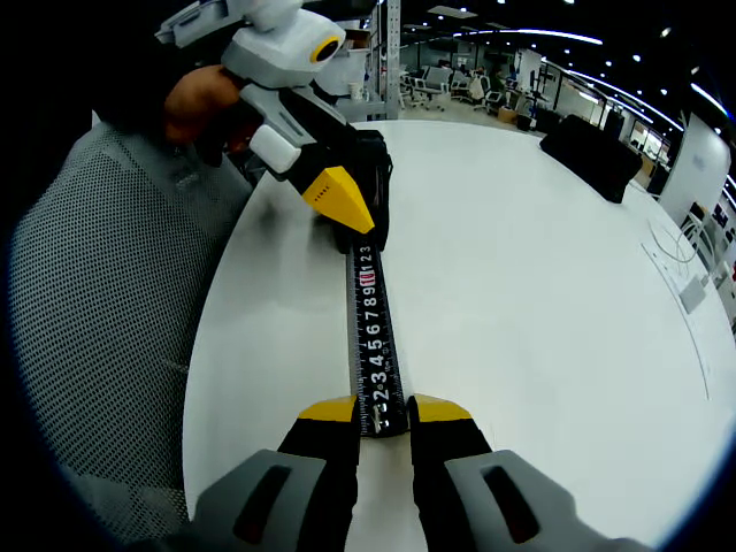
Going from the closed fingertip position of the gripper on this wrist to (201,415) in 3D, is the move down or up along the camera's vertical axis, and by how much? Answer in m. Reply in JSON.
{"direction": "down", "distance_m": 0.027}

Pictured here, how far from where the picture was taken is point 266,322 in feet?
0.523

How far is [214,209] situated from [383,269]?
21.2 centimetres

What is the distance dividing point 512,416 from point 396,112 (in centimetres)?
104.6

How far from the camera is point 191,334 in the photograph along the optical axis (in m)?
0.171

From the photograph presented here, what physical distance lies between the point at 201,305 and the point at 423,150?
370 millimetres

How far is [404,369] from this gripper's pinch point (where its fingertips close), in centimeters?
2.0

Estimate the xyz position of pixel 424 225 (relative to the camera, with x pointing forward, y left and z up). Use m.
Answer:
(0.220, -0.044, 0.052)

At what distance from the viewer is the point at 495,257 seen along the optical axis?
195 millimetres

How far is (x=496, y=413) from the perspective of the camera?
117 mm

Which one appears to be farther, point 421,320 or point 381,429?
point 421,320

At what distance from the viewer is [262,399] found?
0.410 feet

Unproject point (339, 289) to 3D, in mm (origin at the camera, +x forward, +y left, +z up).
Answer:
(177, 27, -5)

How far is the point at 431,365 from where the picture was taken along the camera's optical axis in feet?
0.458

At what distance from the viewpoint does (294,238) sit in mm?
214

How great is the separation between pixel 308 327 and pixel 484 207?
0.708 ft

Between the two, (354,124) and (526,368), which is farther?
(354,124)

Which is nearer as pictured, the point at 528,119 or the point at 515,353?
the point at 515,353

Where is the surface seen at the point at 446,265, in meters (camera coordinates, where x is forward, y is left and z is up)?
(0.189, -0.055, 0.014)

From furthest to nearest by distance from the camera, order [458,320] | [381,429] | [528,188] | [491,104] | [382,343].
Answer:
[491,104], [528,188], [458,320], [382,343], [381,429]

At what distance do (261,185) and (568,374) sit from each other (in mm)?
391

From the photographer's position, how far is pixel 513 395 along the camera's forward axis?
0.402ft

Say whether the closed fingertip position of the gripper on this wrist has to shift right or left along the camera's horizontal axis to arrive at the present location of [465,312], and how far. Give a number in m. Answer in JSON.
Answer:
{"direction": "right", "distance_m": 0.057}

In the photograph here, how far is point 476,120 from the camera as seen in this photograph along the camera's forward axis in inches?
111.17

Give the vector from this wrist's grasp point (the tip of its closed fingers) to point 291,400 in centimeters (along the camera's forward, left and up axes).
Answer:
(0.0, 5.5, -0.8)

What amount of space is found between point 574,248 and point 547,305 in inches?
4.22

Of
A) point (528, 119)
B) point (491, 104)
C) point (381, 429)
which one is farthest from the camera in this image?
point (491, 104)
